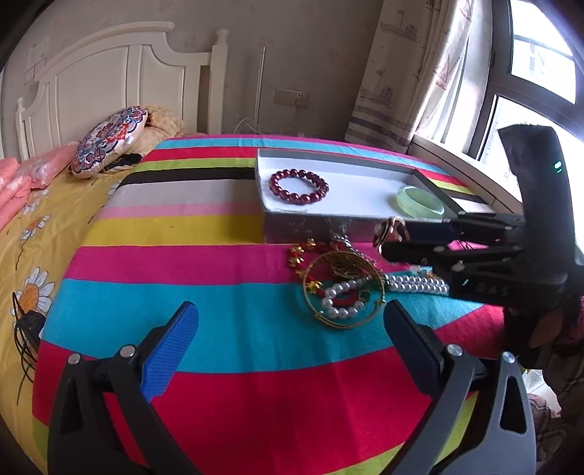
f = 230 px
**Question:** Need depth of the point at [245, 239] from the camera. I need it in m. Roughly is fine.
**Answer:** 0.20 meters.

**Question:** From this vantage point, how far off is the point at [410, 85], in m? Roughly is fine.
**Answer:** 0.66 meters.

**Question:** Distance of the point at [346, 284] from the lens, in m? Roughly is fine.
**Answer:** 0.16 meters.

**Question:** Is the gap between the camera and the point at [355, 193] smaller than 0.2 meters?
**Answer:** Nope.

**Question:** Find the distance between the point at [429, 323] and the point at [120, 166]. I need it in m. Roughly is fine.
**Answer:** 0.96 meters.

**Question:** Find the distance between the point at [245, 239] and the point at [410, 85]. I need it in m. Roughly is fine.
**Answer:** 0.94 meters.

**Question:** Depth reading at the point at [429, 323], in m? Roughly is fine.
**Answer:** 0.15 meters.

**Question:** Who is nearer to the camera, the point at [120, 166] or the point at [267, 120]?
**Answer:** The point at [120, 166].

